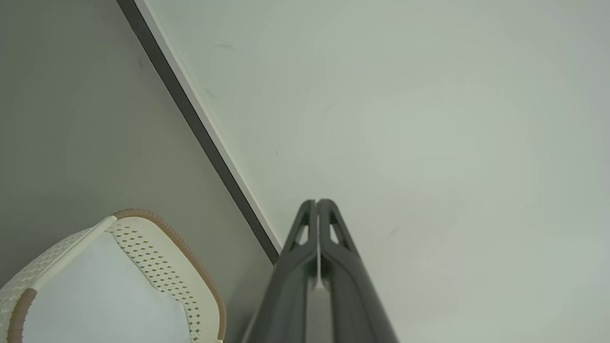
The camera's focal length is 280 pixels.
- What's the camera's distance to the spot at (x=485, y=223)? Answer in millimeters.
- Around 758 mm.
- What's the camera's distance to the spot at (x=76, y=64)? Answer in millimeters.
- 513 mm.
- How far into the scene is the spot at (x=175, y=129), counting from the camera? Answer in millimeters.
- Maybe 709 mm.
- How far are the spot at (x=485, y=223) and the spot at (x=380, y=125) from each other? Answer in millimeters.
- It's about 423 mm.
